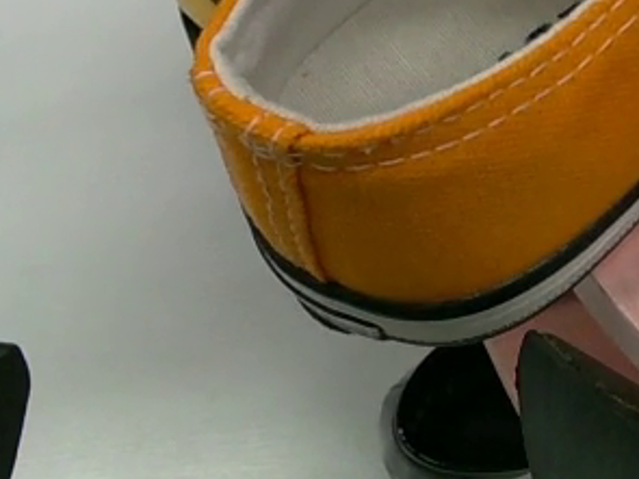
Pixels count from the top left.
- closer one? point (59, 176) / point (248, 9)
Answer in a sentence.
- Point (248, 9) is closest.
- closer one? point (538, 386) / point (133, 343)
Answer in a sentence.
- Point (538, 386) is closest.
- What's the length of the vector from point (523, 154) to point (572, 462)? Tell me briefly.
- Just about 44 millimetres.
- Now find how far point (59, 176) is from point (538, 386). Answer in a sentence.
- My estimate is 521 millimetres.
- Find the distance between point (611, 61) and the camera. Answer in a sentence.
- Point (611, 61) sits about 117 millimetres away.
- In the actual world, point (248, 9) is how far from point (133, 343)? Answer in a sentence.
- The distance is about 447 millimetres.
